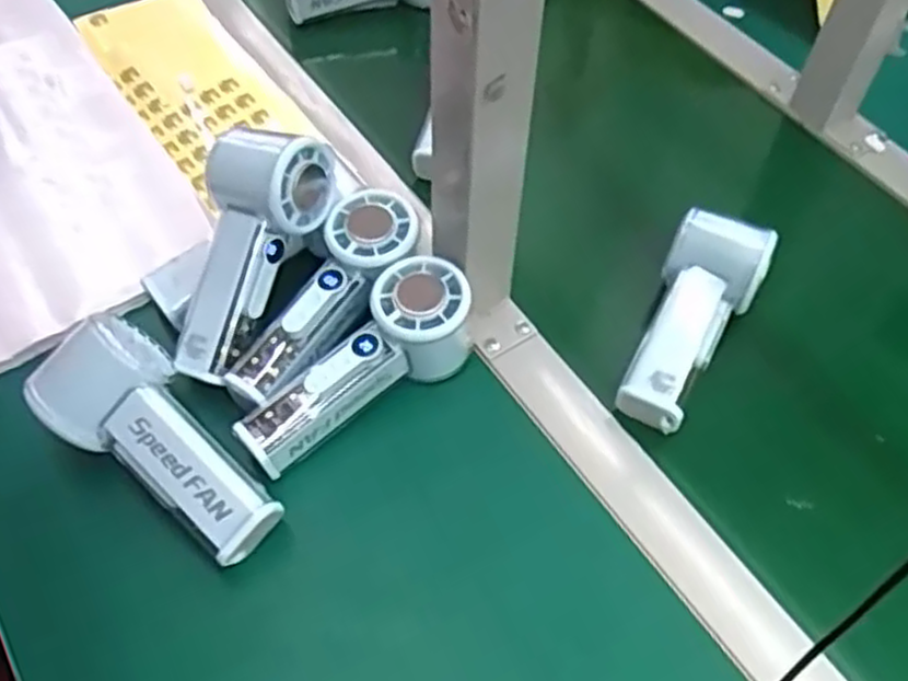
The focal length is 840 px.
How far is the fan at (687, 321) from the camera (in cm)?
52.4
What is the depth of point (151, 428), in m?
0.414
